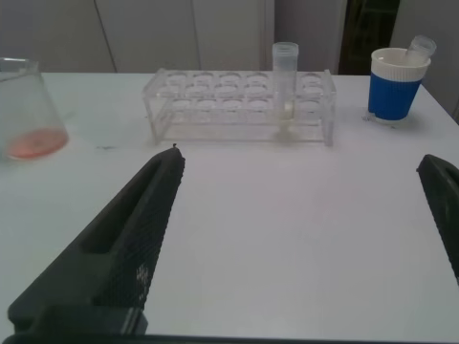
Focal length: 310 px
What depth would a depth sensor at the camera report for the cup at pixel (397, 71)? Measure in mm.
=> Roughly 401 millimetres
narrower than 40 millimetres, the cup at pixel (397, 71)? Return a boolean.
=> False
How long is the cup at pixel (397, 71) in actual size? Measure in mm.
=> Roughly 104 millimetres
